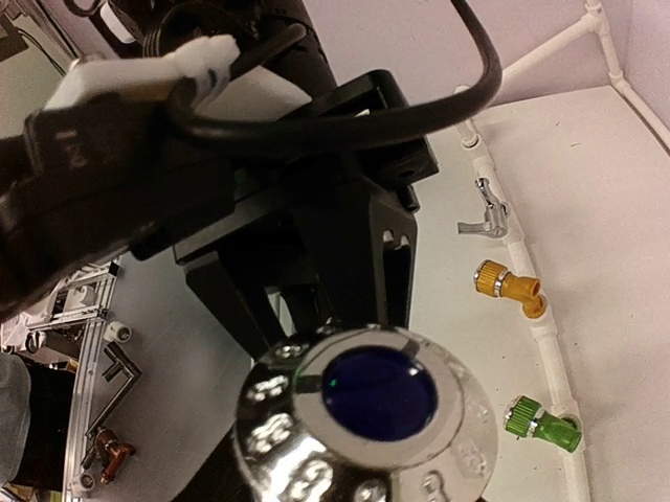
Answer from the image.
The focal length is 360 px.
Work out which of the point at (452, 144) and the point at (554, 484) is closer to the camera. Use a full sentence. Of the point at (452, 144) and the point at (554, 484), the camera is closer to the point at (554, 484).
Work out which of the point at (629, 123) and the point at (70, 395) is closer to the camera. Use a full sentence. Of the point at (629, 123) and the point at (70, 395), the camera is closer to the point at (629, 123).
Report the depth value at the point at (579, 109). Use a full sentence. The point at (579, 109) appears at a camera distance of 22.1 in.
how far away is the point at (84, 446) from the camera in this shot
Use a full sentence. Along the camera's viewing axis, the point at (84, 446) is 21.4 in out.
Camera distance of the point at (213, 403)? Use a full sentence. Looking through the camera, the point at (213, 403) is about 20.4 in away.
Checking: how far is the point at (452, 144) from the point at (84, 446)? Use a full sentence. distance from the point at (452, 144) to the point at (84, 446) is roughly 37.2 in
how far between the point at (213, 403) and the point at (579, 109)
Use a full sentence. The estimated distance from the point at (579, 109) to the point at (213, 403) is 34.1 in.
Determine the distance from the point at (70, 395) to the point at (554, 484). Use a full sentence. distance from the point at (70, 395) to the point at (554, 484) is roughly 39.1 in
